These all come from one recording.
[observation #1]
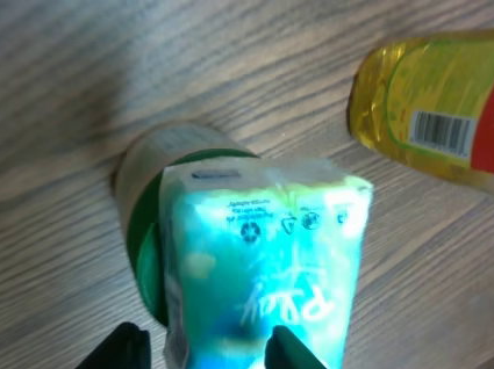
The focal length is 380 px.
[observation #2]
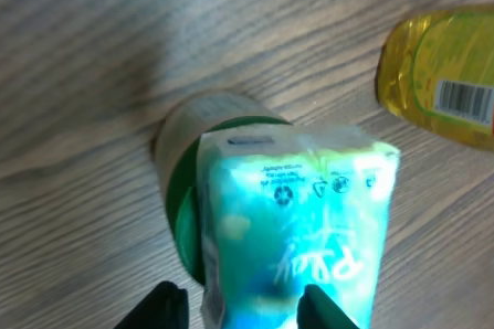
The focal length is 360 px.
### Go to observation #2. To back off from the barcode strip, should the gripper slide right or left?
Left.

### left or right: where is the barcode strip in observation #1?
Right.

